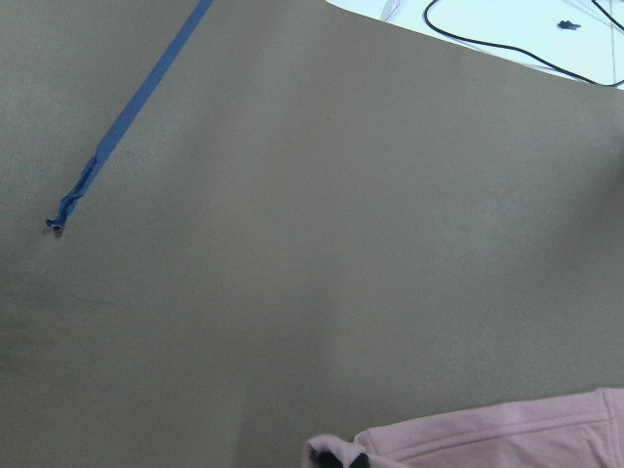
I'd like the distance from the camera to the spot at pixel (451, 447). -> 222 millimeters
How far does the camera sit from the spot at pixel (602, 310)? -> 268 millimeters
What's nearer the camera in this picture, the spot at pixel (120, 407) or the spot at pixel (16, 203)? -> the spot at pixel (120, 407)
What is the depth value of the spot at pixel (368, 152)? -> 303 millimeters
If you stretched a string from the spot at pixel (451, 447) straight to the spot at pixel (178, 243), how long would it be? -> 178 millimeters
which is nearer, the spot at pixel (138, 441) or the spot at pixel (178, 243) -> the spot at pixel (138, 441)
